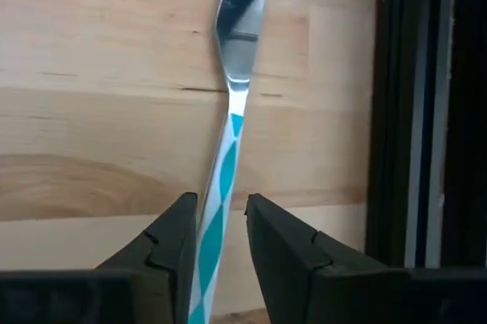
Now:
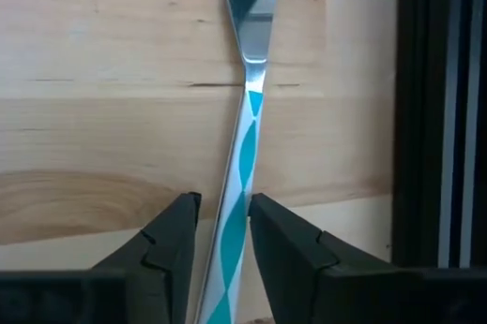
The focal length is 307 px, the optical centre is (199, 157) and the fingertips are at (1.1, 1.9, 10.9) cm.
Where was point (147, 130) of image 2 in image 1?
[142, 126]
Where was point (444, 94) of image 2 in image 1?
[412, 116]
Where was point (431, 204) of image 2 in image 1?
[399, 213]
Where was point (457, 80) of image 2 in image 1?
[423, 109]
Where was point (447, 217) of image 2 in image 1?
[413, 225]
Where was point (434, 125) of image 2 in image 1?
[404, 142]
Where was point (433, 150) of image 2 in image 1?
[402, 164]
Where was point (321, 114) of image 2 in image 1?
[302, 124]
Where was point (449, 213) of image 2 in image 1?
[416, 221]
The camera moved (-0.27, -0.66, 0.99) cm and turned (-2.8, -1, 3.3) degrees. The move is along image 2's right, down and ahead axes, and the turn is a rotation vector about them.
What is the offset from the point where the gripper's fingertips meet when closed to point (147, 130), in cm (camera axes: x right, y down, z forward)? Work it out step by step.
In image 1: (142, 126)
Lens distortion: small
Without the rotation = (142, 126) rotated by (2.8, 1, -3.3) degrees = (145, 114)
Disparity in y = 114 - 130 = -16 px
Pixels from centre = 114 - 157 = -43 px
Depth = (focal length * move down - pixels from centre * move ahead) / disparity = (307 * (-0.66) - (-43) * 0.99) / (-16) = (-202.62 - (-42.57)) / (-16) = -160.05 / (-16) = 10.0 cm
Right of the camera = (x - centre x) * depth / focal length = (147 - 199) * 10.0 / 307 = -1.7 cm
Down from the camera = (y - centre y) * depth / focal length = (130 - 157) * 10.0 / 307 = -0.9 cm
Offset = (right, down, depth) - fingertips = (-1.7, -0.9, 10.0) - (1.1, 1.9, 10.9) = (-2.8, -2.8, -0.9) cm
Would the fingertips close on that exact spot? no
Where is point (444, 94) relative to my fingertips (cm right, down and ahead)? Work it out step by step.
In image 1: (412, 116)
Lens distortion: small
Without the rotation = (412, 116) rotated by (2.8, 1, -3.3) degrees = (419, 87)
Disparity in x = 419 - 444 = -25 px
Pixels from centre = 419 - 199 = 220 px
Depth = (focal length * move right - pixels from centre * move ahead) / disparity = (307 * (-0.27) - 220 * 0.99) / (-25) = (-82.89 - 217.8) / (-25) = -300.69 / (-25) = 12.0 cm
Right of the camera = (x - centre x) * depth / focal length = (444 - 199) * 12.0 / 307 = 9.6 cm
Down from the camera = (y - centre y) * depth / focal length = (94 - 157) * 12.0 / 307 = -2.5 cm
Offset = (right, down, depth) - fingertips = (9.6, -2.5, 12.0) - (1.1, 1.9, 10.9) = (8.5, -4.4, 1.1) cm
Would the fingertips close on that exact spot? no
